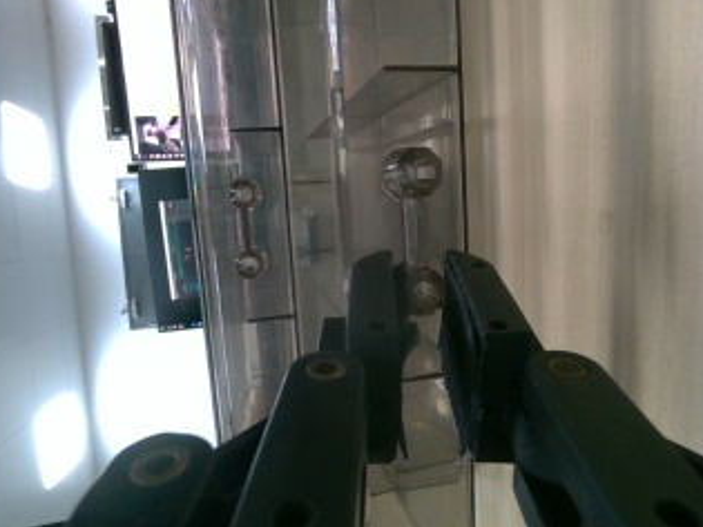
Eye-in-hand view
Prompt: What is the distance between the camera and pixel (563, 275) (m)? A rough figure will do.
Response: 0.14

Prompt: How far away from the viewer does pixel (61, 193) sit (m)? A rough figure will do.
Response: 3.52

Prompt: I want to know how far pixel (496, 345) is from the camera. Report lengths in m. A rough figure will do.
Response: 0.07

Prompt: I want to know how far pixel (601, 260) is from the camera. Report lengths in m. A rough figure will do.
Response: 0.12

Prompt: Q: distance between pixel (601, 260) and pixel (496, 345) (m)? A rough figure will do.
Response: 0.07

Prompt: Distance between pixel (563, 275) and pixel (135, 405) please
Report lengths in m. A rough figure will do.
Response: 4.04

Prompt: Depth check: is pixel (54, 135) in front of pixel (306, 30) from the camera's point of view?
Response: No

